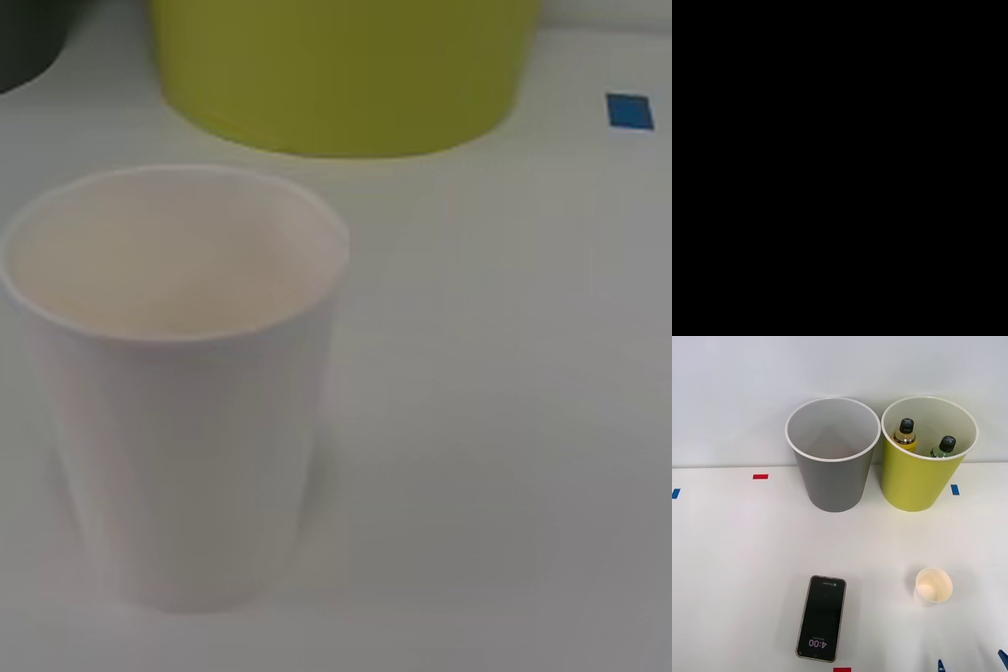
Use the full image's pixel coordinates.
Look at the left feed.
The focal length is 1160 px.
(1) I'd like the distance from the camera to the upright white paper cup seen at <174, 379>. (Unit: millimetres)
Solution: Looks like 212 millimetres.
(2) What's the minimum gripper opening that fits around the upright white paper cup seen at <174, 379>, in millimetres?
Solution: About 61 millimetres.
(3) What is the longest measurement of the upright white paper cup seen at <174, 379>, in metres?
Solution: It measures roughly 0.098 metres.
